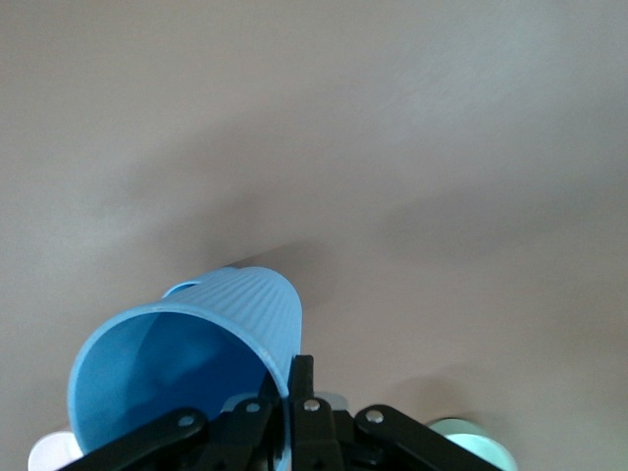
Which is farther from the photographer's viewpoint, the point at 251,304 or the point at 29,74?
the point at 29,74

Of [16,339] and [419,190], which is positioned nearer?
[419,190]

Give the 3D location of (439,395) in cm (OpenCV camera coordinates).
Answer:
(15.6, 20.2, 48.1)

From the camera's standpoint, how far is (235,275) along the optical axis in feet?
0.660

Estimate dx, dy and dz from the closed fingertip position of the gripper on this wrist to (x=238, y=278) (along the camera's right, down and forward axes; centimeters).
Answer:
(-2.8, -3.9, 2.7)

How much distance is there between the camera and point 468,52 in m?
0.401

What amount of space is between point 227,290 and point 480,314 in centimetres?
38.5

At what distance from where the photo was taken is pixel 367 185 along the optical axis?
436 millimetres

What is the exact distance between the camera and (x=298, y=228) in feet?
1.483

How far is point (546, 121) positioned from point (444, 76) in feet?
0.395

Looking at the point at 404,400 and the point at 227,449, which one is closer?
the point at 227,449

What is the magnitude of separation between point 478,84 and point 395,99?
0.291 ft

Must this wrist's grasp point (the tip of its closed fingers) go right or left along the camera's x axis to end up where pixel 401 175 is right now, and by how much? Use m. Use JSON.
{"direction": "right", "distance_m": 0.108}

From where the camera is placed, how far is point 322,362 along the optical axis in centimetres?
48.4

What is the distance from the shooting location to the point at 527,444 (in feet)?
1.586

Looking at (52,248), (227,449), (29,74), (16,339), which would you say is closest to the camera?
(227,449)

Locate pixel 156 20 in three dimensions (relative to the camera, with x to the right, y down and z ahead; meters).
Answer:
(-0.177, -0.241, 0.417)

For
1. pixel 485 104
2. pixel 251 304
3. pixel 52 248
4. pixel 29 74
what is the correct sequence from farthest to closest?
pixel 52 248 > pixel 29 74 > pixel 485 104 > pixel 251 304

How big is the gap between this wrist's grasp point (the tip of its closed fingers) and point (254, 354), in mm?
76

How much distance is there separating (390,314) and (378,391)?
0.348ft

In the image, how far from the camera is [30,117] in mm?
450

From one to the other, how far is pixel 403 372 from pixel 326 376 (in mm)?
99

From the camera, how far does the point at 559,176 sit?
16.47 inches

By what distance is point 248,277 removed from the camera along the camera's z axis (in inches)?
7.91

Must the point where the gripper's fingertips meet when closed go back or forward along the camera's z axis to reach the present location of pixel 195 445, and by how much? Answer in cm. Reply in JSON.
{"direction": "back", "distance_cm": 5.8}

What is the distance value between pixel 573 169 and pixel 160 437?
471mm

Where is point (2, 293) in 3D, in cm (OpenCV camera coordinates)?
(-41.8, 7.6, 50.1)
